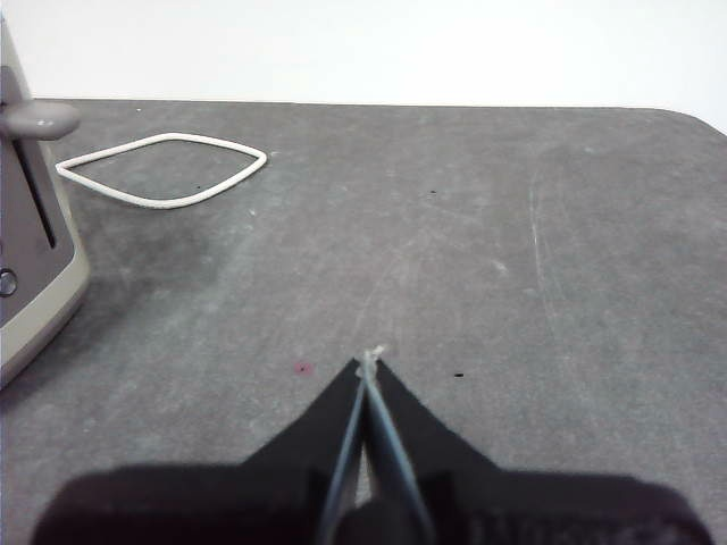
Query: so is the button @ [8, 281] left of the tool tip or what
Reply YES or NO.
Result: YES
Query: What forward distance along the gripper's pointing direction separates the fingertips from the button @ [8, 281] in centimetres? Just the number.
Result: 12.3
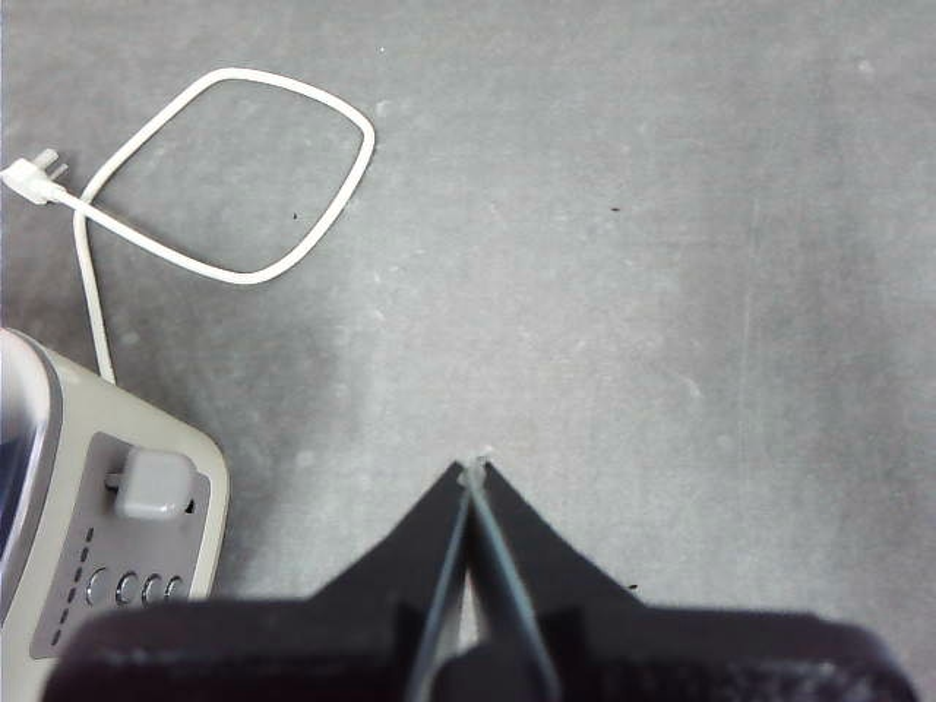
Query: so is the button @ [98, 584] left of the tool tip or what
Reply YES or NO.
Result: YES
Query: What forward distance along the gripper's pointing direction separates the fingertips from the button @ [98, 584] in centimetres? Just the number.
Result: 10.0
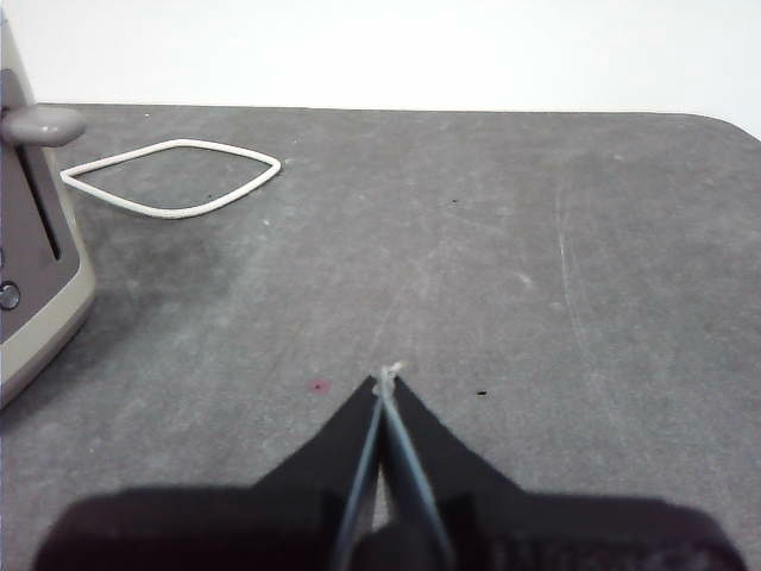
Query: so is the button @ [8, 290] left of the tool tip or what
Reply YES or NO.
Result: YES
Query: What forward distance along the gripper's pointing direction separates the fingertips from the button @ [8, 290] in centimetres? Just the number.
Result: 12.3
